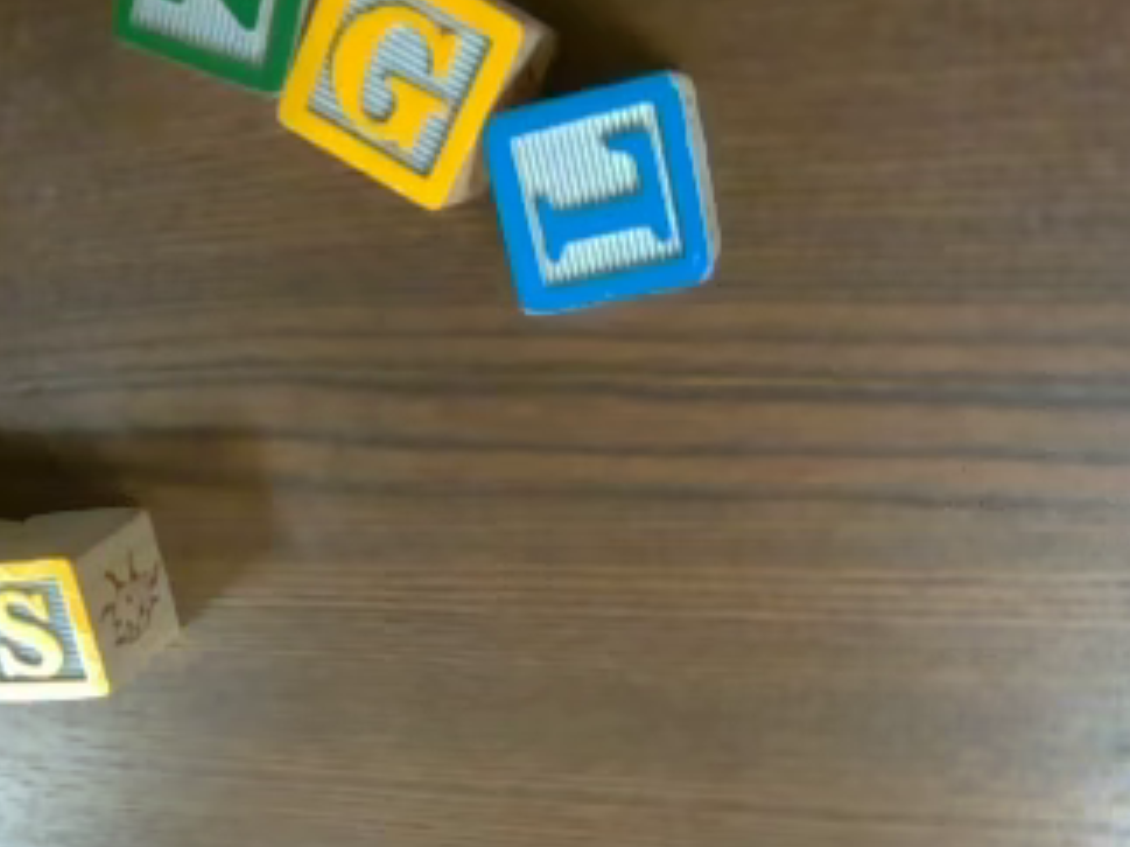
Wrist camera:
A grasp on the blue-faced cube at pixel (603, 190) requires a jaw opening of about 30 mm.
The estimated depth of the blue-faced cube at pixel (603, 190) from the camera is 168 mm.
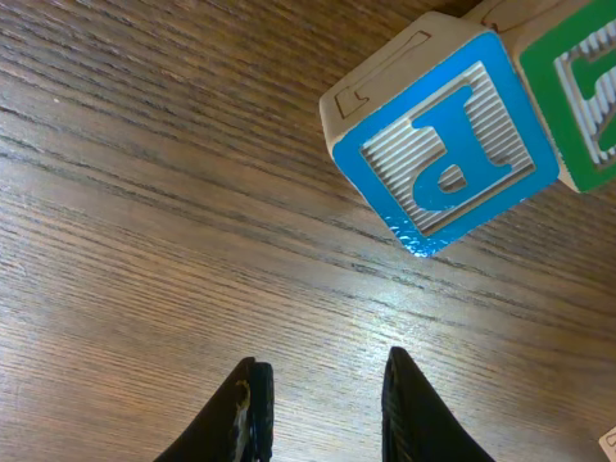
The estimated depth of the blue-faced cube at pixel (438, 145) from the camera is 68 mm.
